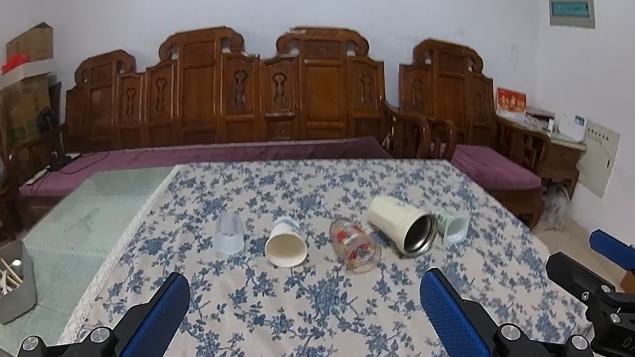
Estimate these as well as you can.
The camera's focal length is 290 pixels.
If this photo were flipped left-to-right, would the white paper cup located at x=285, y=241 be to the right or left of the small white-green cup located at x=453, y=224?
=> right
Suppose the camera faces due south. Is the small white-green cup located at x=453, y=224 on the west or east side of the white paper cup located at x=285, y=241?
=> west
